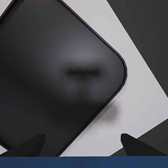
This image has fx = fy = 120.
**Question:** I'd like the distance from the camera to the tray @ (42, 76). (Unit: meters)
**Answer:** About 0.227 meters

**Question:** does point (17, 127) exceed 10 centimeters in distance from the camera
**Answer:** Yes

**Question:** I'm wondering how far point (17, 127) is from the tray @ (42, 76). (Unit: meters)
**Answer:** About 0.116 meters

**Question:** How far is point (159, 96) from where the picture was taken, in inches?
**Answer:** About 9.3 inches

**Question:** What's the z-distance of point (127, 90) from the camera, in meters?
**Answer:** About 0.234 meters

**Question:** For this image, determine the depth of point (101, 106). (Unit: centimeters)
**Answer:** About 23.6 centimeters

